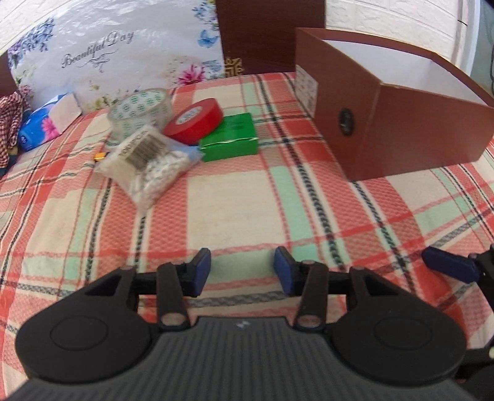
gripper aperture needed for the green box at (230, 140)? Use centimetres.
6.0 cm wide.

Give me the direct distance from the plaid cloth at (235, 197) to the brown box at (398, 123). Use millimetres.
That's roughly 153 mm.

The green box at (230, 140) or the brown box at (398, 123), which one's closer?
Closer: the brown box

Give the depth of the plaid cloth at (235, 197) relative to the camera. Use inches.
7.7 in.

